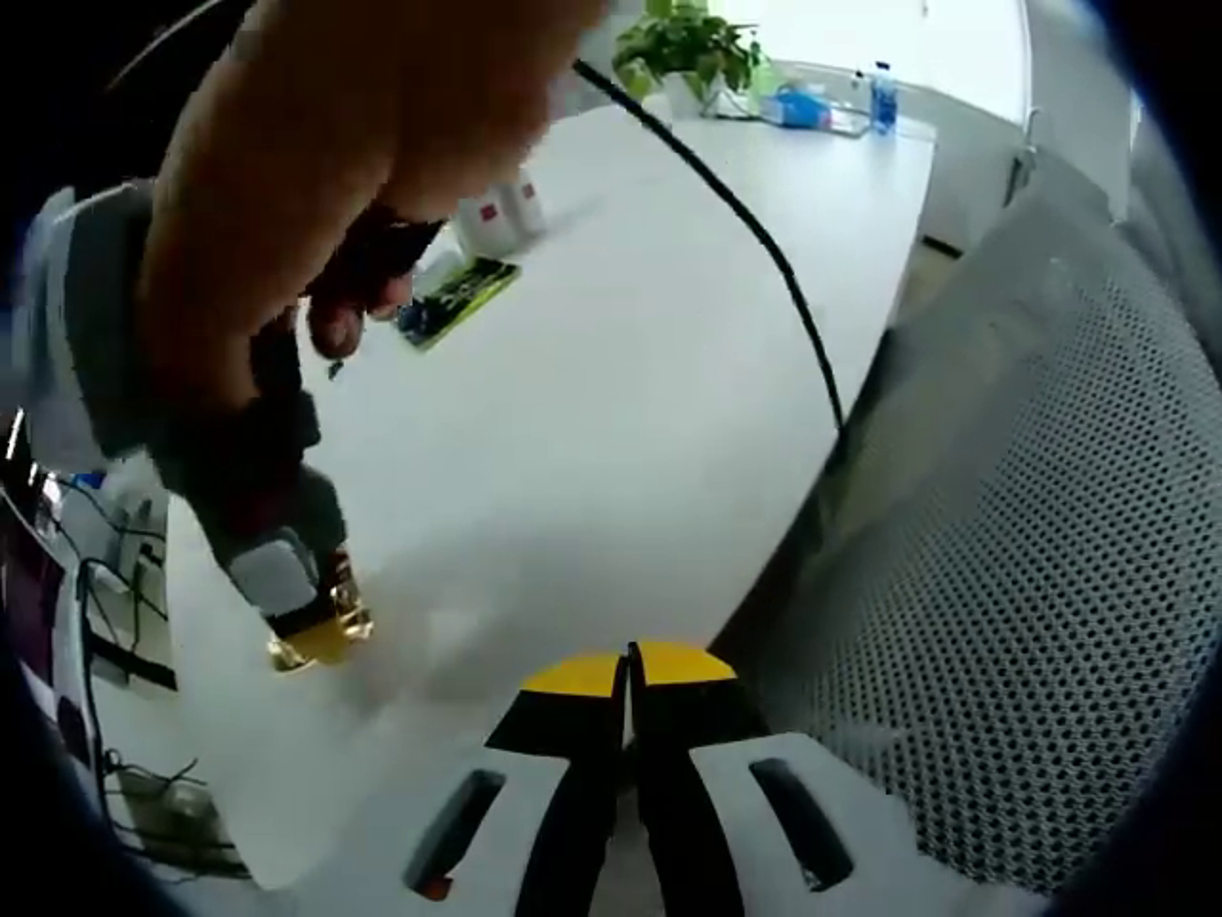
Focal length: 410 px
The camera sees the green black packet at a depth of 0.312 m.
